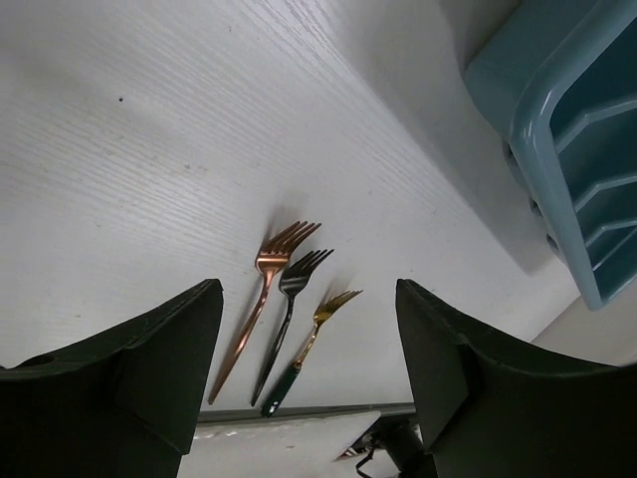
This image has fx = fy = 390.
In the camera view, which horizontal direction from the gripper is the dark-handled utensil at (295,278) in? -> left
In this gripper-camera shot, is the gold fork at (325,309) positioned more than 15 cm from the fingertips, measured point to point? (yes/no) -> yes
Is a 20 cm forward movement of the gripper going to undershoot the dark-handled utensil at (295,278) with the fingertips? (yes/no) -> no
